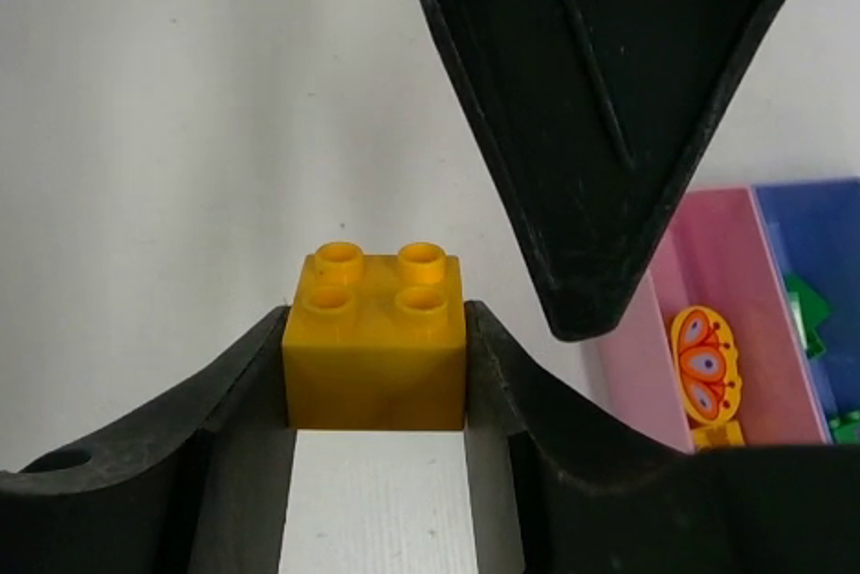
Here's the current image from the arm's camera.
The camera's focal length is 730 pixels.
### From where this photo was taken, how far away is the yellow lego at (373, 343)?
[A] 12.3 cm
[B] 3.3 cm
[C] 23.6 cm
[D] 6.4 cm
[A]

### Hey, how wide's the yellow lego at (373, 343)?
[A] 3.1 cm
[B] 13.4 cm
[C] 1.5 cm
[D] 6.4 cm
[A]

